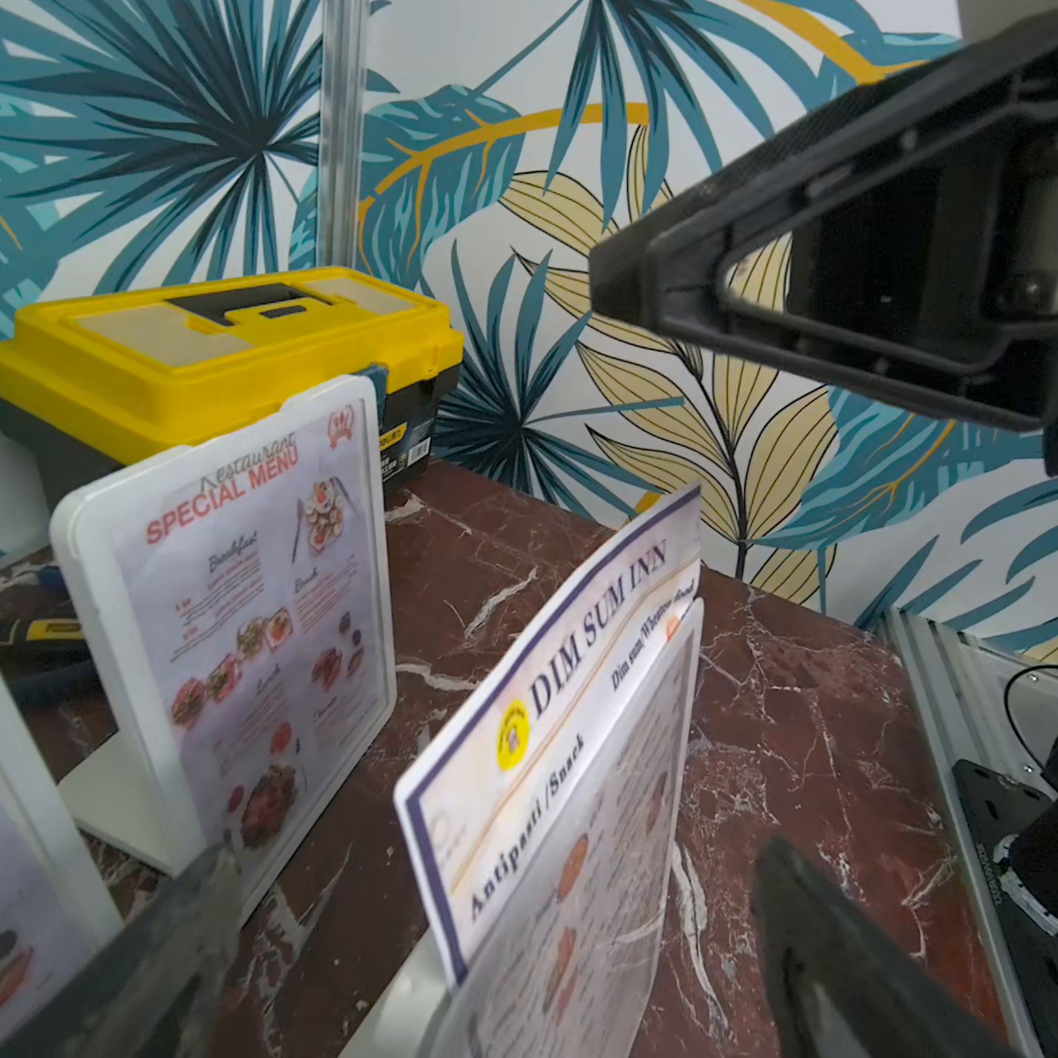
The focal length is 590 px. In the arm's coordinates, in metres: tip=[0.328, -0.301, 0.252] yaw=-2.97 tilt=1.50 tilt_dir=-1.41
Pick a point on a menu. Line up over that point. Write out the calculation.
Menu: pixel (488, 791)
Going straight down, the gripper lands at: (473, 931)
Offset right in the picture ≈ 0.000 m
Offset up in the picture ≈ 0.016 m
Picture right, in the arm's axes = (cos(yaw), sin(yaw)) = (cos(-2.97), sin(-2.97)) = (-0.985, -0.171)
Picture up, in the arm's axes = (-sin(yaw), cos(yaw)) = (0.171, -0.985)
Move = offset right × picture right + offset up × picture up = 0.000 × (-0.985, -0.171) + 0.016 × (0.171, -0.985) = (0.003, -0.016) m
Target = tip + move = (0.328, -0.301) + (0.003, -0.016) = (0.331, -0.317) m
Length of the move = √(0.003² + (-0.016)²) = 0.016 m
Lined up to begin with (within 0.02 m)? 0.016 < 0.02, so yes
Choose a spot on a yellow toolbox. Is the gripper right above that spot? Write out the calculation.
Yellow toolbox: pixel (122, 376)
Going straight down, the gripper lands at: (473, 931)
Offset right in the picture ≈ -0.209 m
Offset up in the picture ≈ 0.279 m
Picture right, in the arm's axes = (cos(yaw), sin(yaw)) = (cos(-2.97), sin(-2.97)) = (-0.985, -0.171)
Picture up, in the arm's axes = (-sin(yaw), cos(yaw)) = (0.171, -0.985)
Move = offset right × picture right + offset up × picture up = -0.209 × (-0.985, -0.171) + 0.279 × (0.171, -0.985) = (0.254, -0.239) m
Target = tip + move = (0.328, -0.301) + (0.254, -0.239) = (0.582, -0.540) m
Length of the move = √(0.254² + (-0.239)²) = 0.349 m
Lined up (within 0.02 m)? 0.349 ≥ 0.02, so no
